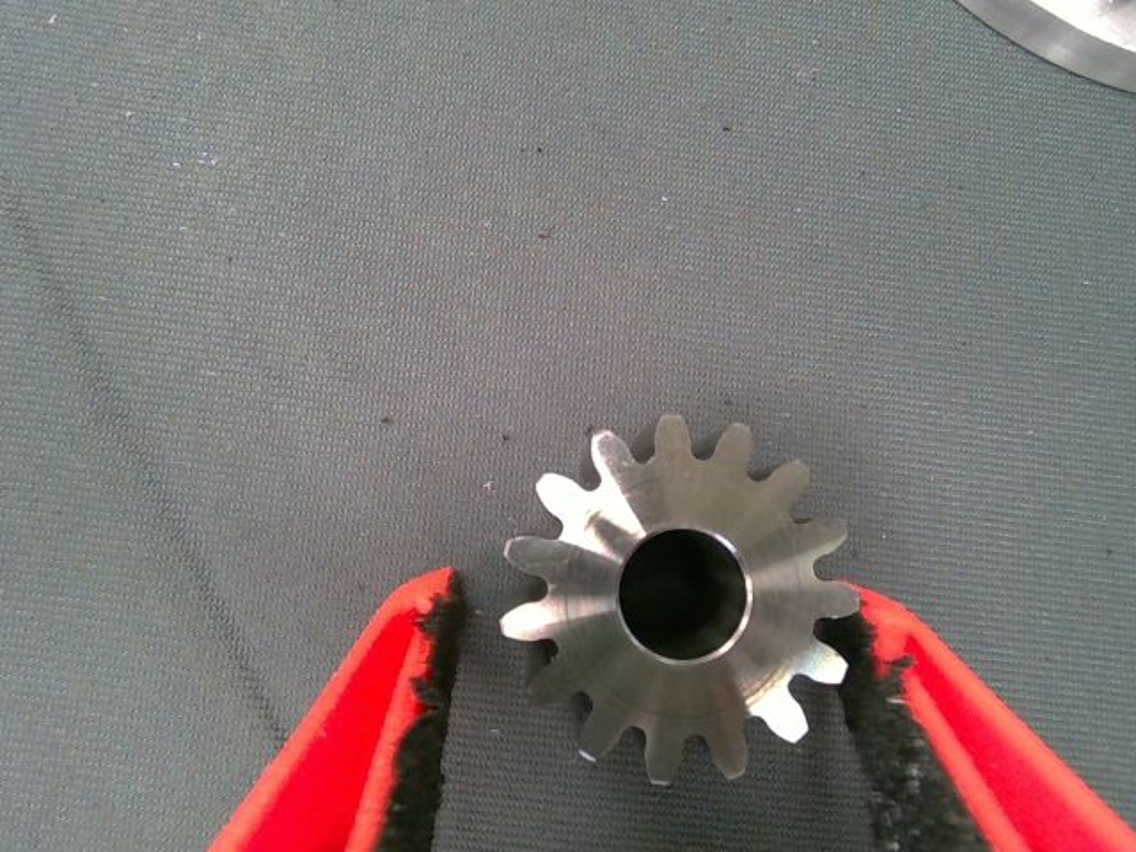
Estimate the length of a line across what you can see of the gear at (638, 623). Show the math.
Actual size ≈ 4.1 cm
Edges: (530, 693), (796, 522)
Apparent size = √((796 - 530)² + (693 - 522)²) = 316 px
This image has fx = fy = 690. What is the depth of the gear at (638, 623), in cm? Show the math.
Distance = focal length · actual size / apparent size = 690 · 4.1 / 316 = 9.0 cm
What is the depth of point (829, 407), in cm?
10.9
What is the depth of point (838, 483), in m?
0.108
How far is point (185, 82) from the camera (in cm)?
11.0
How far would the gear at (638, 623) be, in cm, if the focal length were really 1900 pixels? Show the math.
Distance = focal length · actual size / apparent size = 1900 · 4.1 / 316 = 24.7 cm
